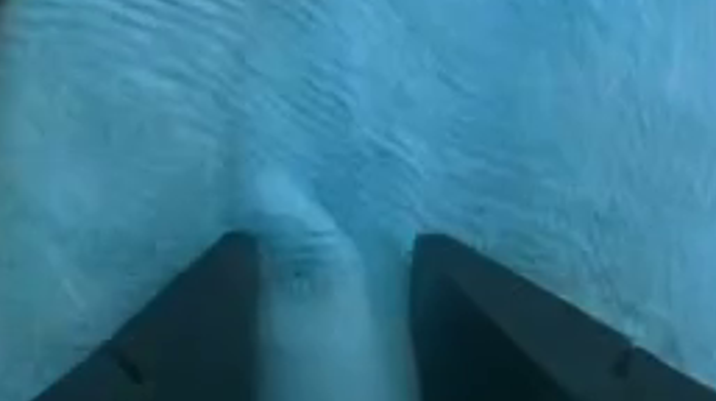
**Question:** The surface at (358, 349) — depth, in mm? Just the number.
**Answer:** 103

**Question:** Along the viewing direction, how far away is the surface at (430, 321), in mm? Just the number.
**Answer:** 97

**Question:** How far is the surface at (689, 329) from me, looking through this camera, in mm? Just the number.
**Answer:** 109

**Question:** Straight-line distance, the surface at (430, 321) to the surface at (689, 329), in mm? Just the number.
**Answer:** 32

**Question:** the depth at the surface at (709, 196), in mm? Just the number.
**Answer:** 112

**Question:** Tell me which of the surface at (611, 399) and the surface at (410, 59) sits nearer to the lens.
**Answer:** surface at (611, 399)

